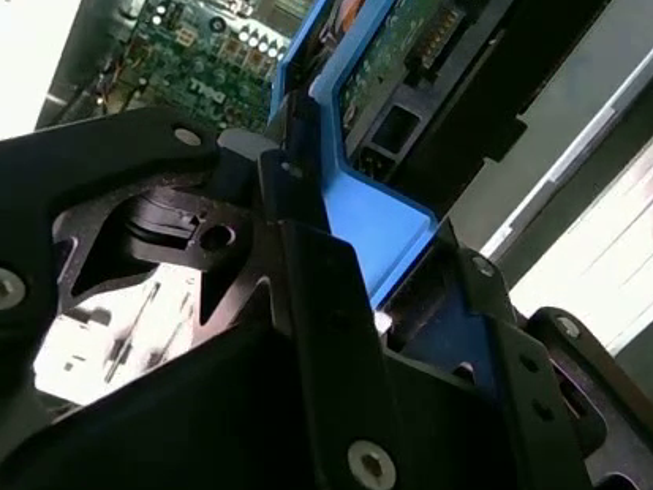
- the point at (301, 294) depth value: 85 millimetres
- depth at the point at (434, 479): 78 millimetres
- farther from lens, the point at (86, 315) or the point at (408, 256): the point at (86, 315)
